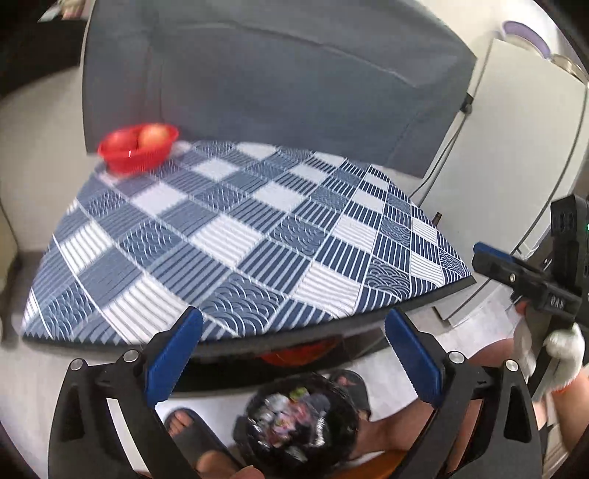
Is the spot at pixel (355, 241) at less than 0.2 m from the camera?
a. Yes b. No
b
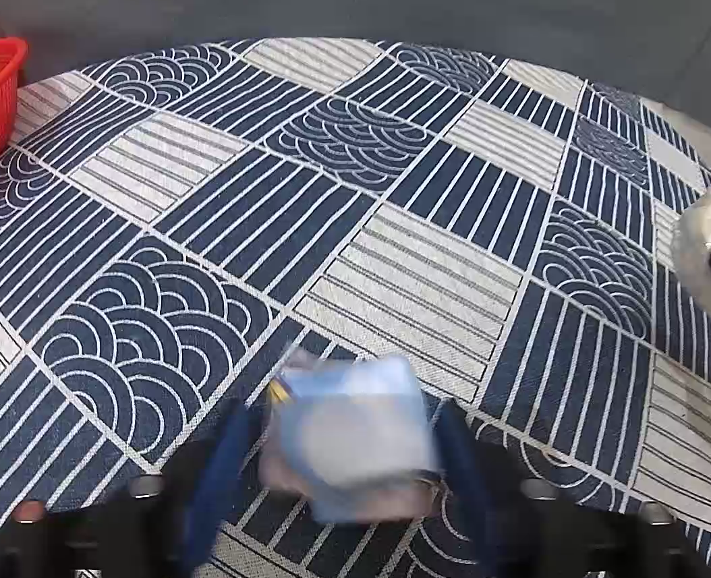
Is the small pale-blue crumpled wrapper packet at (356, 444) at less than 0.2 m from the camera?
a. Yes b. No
a
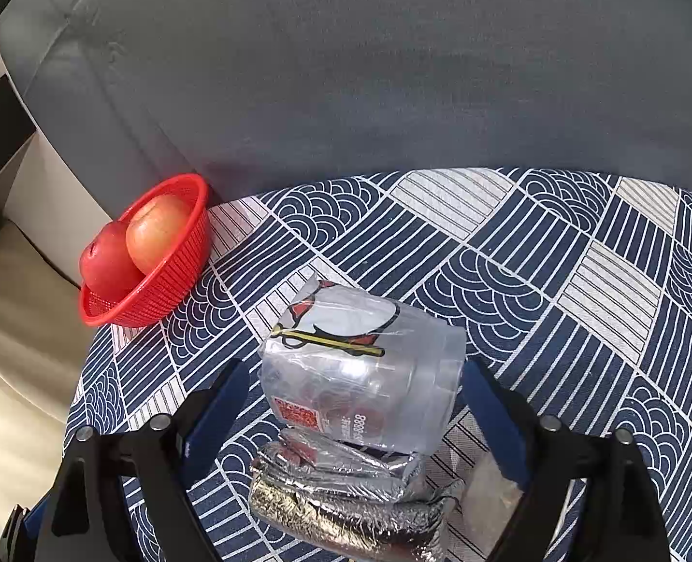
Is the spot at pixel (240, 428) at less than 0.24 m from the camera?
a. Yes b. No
a
